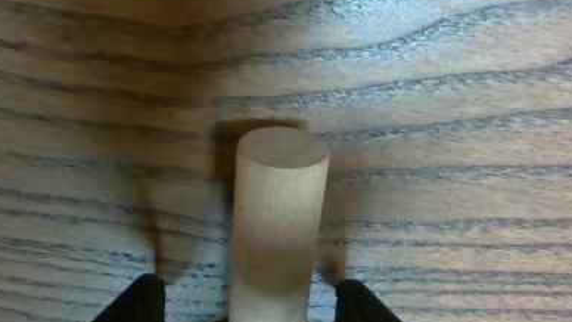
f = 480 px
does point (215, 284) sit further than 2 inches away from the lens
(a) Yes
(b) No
a
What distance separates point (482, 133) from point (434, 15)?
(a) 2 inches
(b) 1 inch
b
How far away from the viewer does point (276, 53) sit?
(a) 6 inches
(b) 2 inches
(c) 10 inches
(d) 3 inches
d
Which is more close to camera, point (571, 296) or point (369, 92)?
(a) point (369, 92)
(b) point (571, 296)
a
